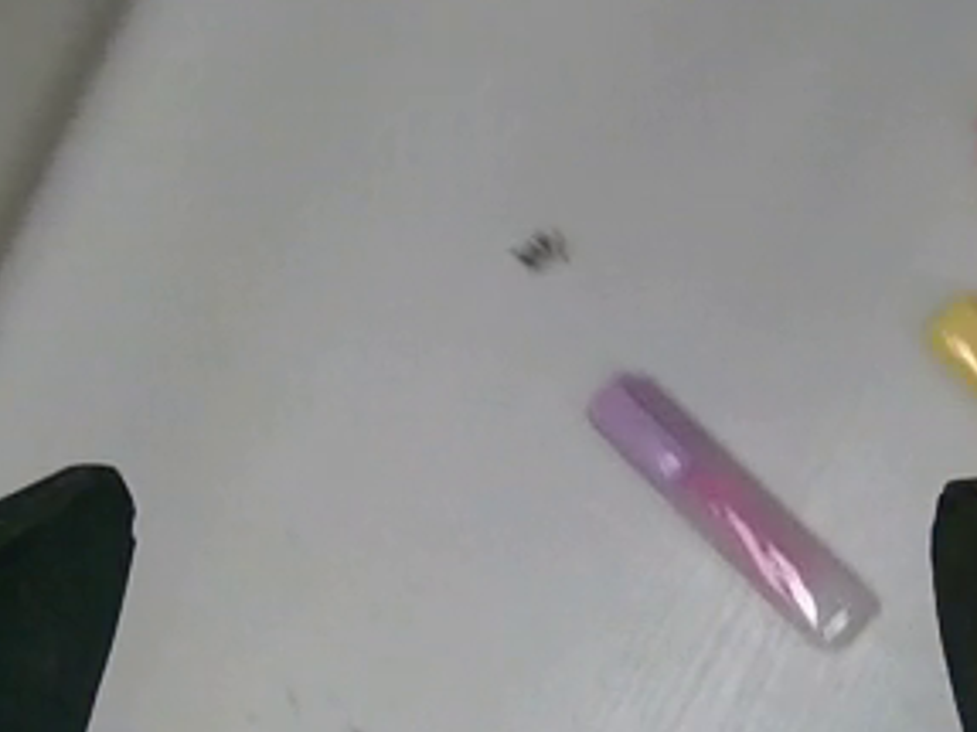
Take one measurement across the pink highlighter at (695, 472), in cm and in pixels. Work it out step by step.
Real size ≈ 11.6 cm
Edges: (609, 386), (857, 634)
Apparent size = √((857 - 609)² + (634 - 386)²) = 351 px
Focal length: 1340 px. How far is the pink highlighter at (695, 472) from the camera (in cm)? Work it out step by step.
Distance = focal length × real size / apparent size = 1340 × 11.6 / 351 = 44.3 cm
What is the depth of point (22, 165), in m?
0.613
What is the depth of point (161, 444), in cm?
56.3
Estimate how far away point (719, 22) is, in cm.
48.7
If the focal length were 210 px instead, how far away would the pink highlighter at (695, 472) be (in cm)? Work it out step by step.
Distance = focal length × real size / apparent size = 210 × 11.6 / 351 = 6.9 cm
